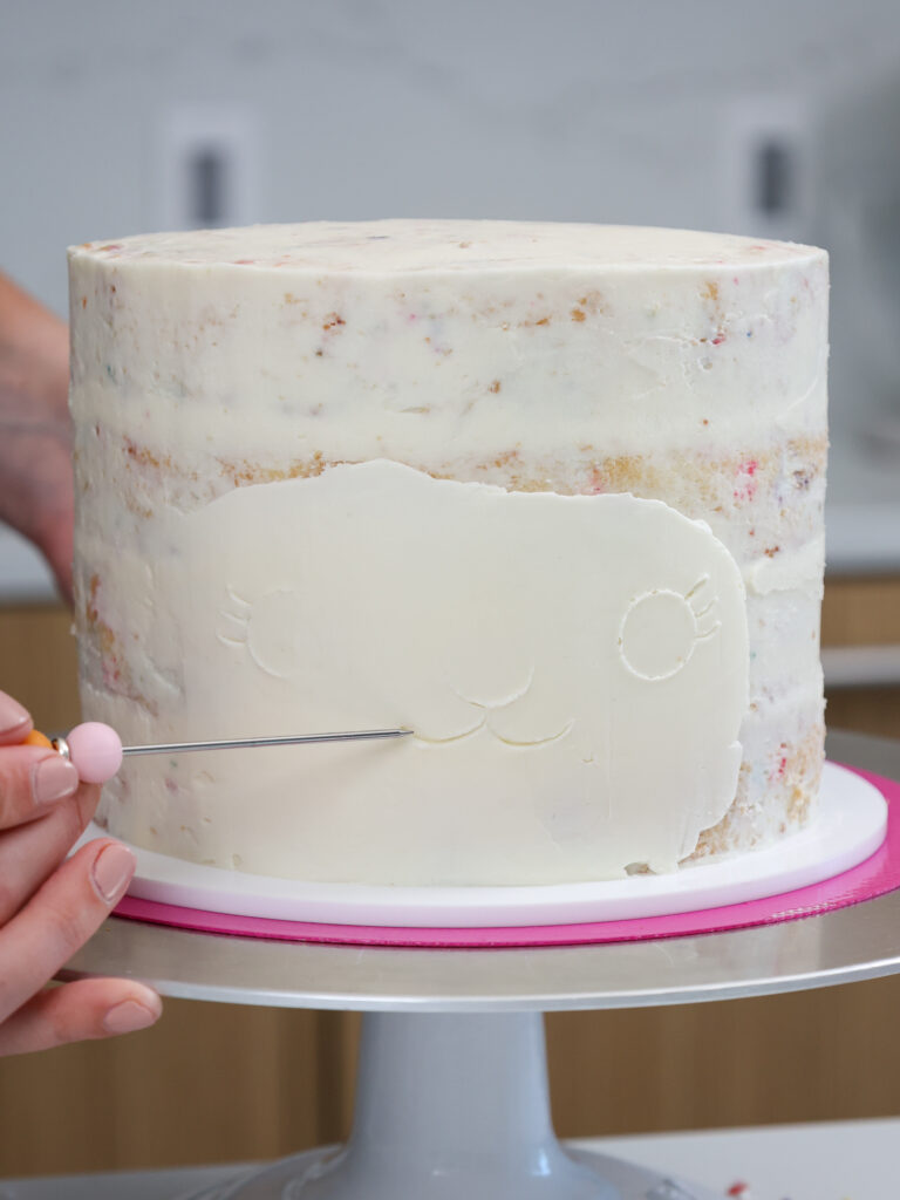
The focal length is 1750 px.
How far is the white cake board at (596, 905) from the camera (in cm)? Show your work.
Edge pixels: (130, 895), (885, 804)
Real size ≈ 37.5 cm
Size in the image = √((885 - 130)² + (895 - 804)²) = 760 px
Depth = focal length × real size / size in the image = 1750 × 37.5 / 760 = 86.3 cm
